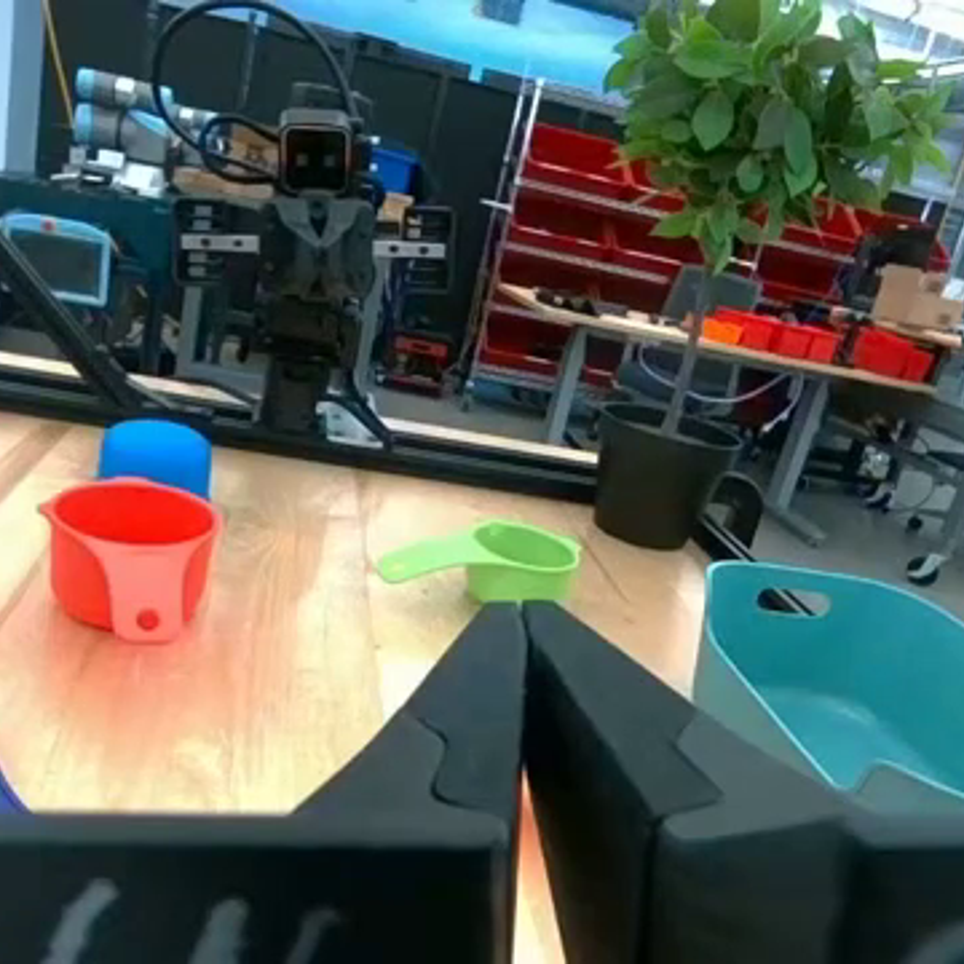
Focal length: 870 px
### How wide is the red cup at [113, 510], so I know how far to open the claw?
0.076 metres.

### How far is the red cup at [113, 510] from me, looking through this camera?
0.465 metres.

